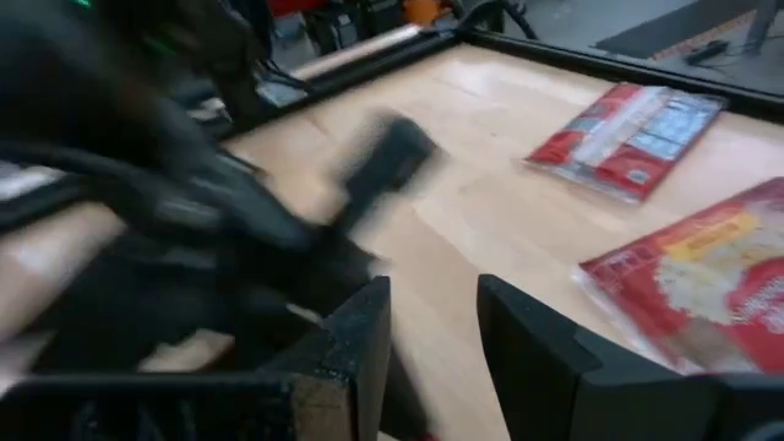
Q1. Is the red popcorn bag near (621,145) still farther away than 20 inches along the line the tool tip is pointing?
A1. no

Q2. If you want to line up with the red popcorn bag near (621,145), is it a left or a right move?
A2. right

